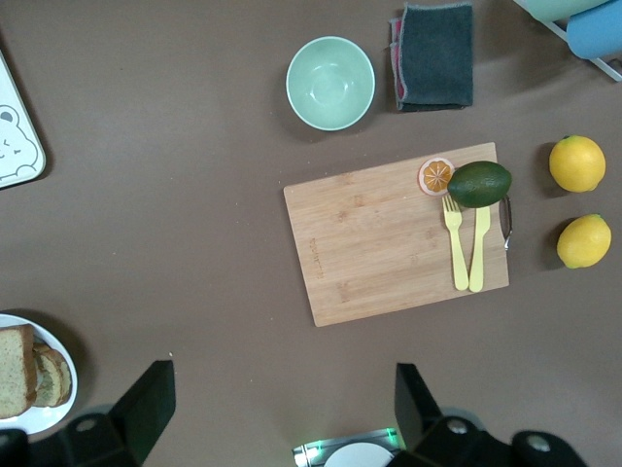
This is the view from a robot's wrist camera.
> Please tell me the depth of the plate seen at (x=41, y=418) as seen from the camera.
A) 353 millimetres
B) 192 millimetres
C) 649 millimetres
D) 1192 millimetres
C
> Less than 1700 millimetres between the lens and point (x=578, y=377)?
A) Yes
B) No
A
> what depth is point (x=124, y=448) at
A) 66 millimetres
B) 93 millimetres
B
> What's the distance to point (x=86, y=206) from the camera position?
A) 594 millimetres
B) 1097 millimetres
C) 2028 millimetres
A
